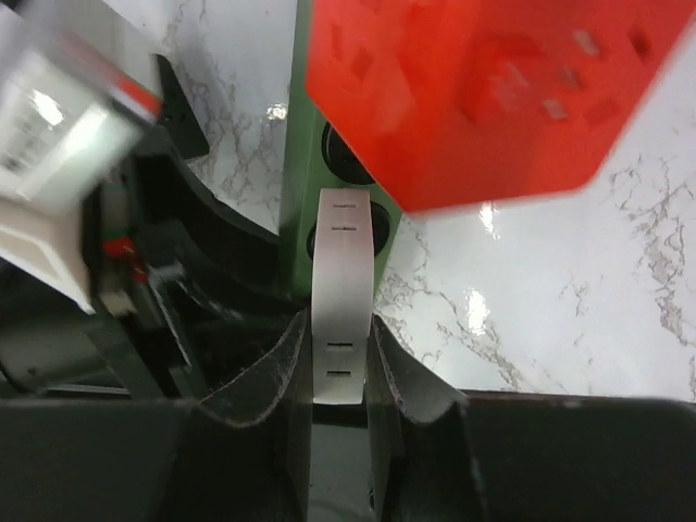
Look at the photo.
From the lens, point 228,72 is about 9 inches away.
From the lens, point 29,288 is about 5 inches away.
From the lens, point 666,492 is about 1 inch away.
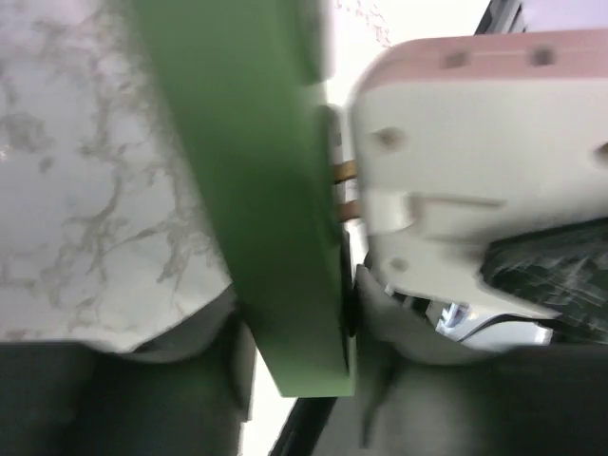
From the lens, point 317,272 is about 3 inches away.
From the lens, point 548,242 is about 3 inches away.
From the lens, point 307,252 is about 3 inches away.
